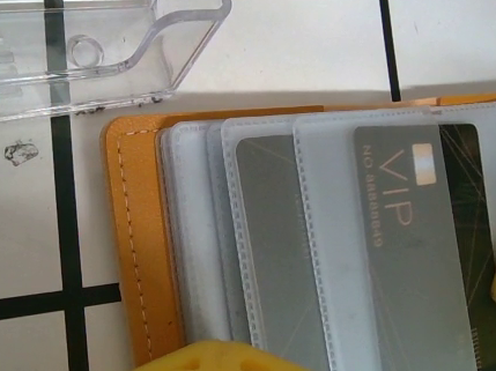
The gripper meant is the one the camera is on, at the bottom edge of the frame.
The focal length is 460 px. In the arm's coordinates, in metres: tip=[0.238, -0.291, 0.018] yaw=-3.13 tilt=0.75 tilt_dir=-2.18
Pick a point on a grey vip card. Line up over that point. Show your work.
Grey vip card: pixel (281, 264)
Spot straight below the gripper: (197, 354)
Error right in the image ~ 0.011 m
Error up in the image ~ 0.020 m
Image right, in the arm's axes = (cos(yaw), sin(yaw)) = (cos(-3.13), sin(-3.13)) = (-1.000, -0.012)
Image up, in the arm's axes = (-sin(yaw), cos(yaw)) = (0.012, -1.000)
Move = error right * image right + error up * image up = 0.011 * (-1.000, -0.012) + 0.020 * (0.012, -1.000) = (-0.011, -0.020) m
Goal = tip + move = (0.238, -0.291) + (-0.011, -0.020) = (0.227, -0.311) m
Distance to move = sqrt((-0.011)**2 + (-0.020)**2) = 0.023 m
Lined up already (within 0.02 m)? 0.023 >= 0.02, so no
